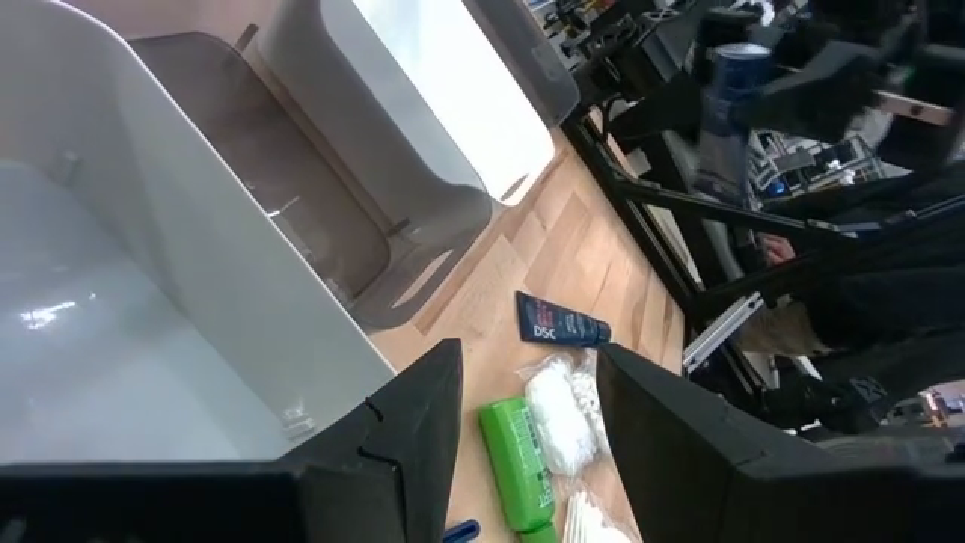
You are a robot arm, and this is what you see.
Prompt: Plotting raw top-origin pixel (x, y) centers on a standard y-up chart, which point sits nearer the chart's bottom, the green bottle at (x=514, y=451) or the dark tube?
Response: the dark tube

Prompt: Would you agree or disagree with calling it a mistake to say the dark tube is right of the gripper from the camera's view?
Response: disagree

